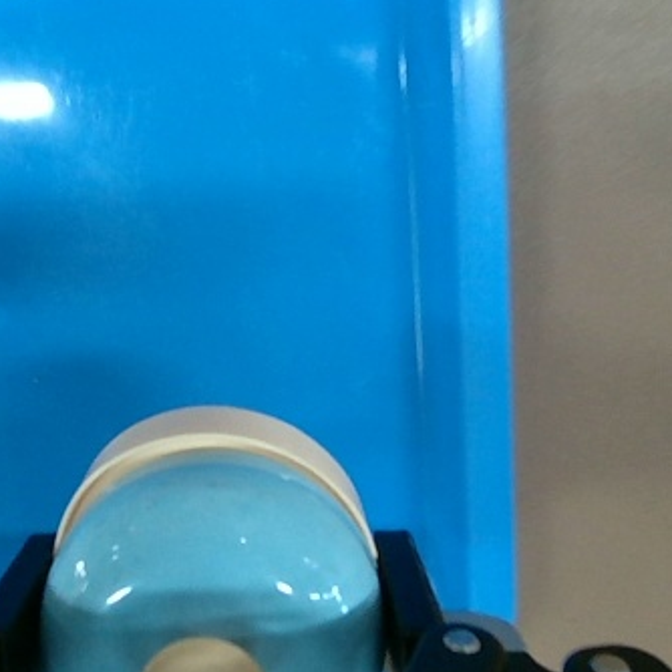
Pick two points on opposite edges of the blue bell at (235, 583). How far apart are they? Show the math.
Actual size ≈ 5.5 cm
Opposite edges: (47, 583), (379, 583)
Size in the image = 379 - 47 = 332 px
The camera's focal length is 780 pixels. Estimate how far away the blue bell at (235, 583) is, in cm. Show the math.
Distance = focal length * actual size / size in the image = 780 * 5.5 / 332 = 12.9 cm
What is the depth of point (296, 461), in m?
0.140
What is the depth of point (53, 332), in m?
0.269
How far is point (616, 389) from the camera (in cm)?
25.5
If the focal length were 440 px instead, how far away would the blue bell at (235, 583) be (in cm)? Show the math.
Distance = focal length * actual size / size in the image = 440 * 5.5 / 332 = 7.3 cm
